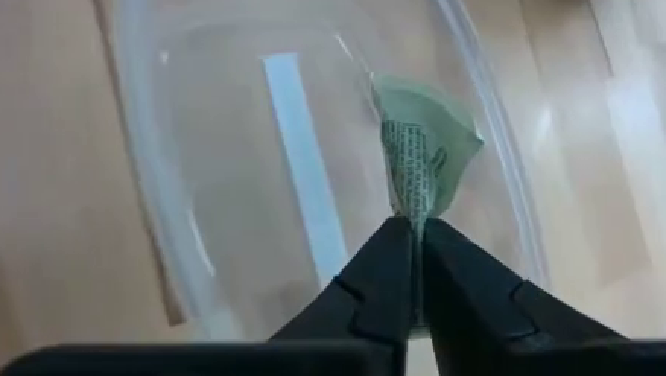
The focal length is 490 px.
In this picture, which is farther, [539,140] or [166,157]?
[539,140]

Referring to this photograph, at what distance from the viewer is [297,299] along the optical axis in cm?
16.0

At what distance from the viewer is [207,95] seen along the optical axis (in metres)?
0.16

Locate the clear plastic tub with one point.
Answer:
(169, 104)

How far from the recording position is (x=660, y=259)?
0.778ft

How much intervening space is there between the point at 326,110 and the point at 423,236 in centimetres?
8.6

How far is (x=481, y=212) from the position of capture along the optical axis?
0.20m

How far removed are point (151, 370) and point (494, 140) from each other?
18.7 cm

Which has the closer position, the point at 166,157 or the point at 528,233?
the point at 166,157

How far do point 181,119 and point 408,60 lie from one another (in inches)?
3.48

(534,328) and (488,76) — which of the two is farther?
(488,76)

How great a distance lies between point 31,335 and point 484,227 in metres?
0.15

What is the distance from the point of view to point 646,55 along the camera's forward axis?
25.8 cm

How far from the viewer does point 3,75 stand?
0.14m

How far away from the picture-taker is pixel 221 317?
0.494 feet

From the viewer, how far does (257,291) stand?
6.13 inches

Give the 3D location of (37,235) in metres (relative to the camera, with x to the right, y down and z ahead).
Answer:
(-0.076, 0.012, 0.135)

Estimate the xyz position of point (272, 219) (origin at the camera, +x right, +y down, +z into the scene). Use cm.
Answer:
(-1.9, 1.0, 16.1)
